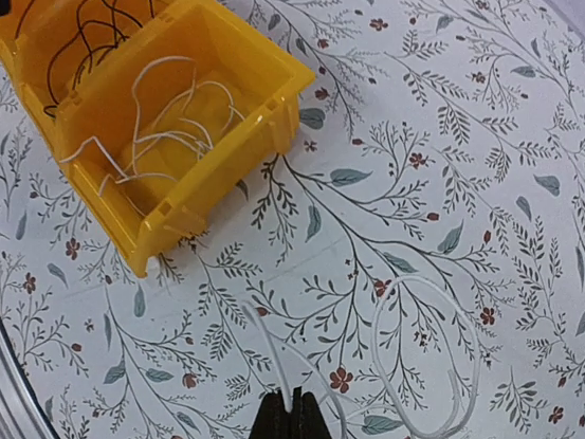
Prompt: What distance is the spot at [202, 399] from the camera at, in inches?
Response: About 9.8 in

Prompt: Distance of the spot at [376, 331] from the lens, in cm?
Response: About 25.4 cm

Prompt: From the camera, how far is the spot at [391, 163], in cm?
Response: About 27.8 cm

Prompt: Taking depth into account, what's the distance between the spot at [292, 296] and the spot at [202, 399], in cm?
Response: About 10.8 cm

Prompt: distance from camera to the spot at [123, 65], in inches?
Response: About 8.7 in

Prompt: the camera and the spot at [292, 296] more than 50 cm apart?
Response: No

